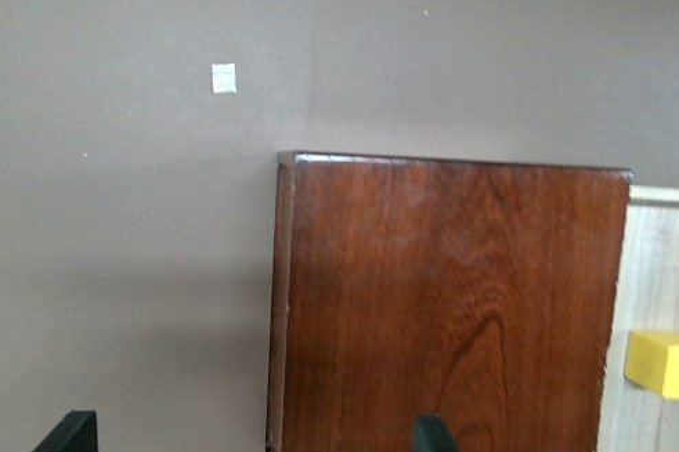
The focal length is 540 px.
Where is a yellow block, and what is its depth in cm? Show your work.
Pixel: (668, 362)
Opposite edges: (665, 397), (675, 332)
Size in the image = √((675 − 665)² + (397 − 332)²) = 66 px
Real size ≈ 6.3 cm
Depth = focal length × real size / size in the image = 540 × 6.3 / 66 = 51.5 cm
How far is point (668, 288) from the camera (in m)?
0.517
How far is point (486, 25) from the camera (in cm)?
58.3
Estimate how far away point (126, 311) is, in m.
0.586
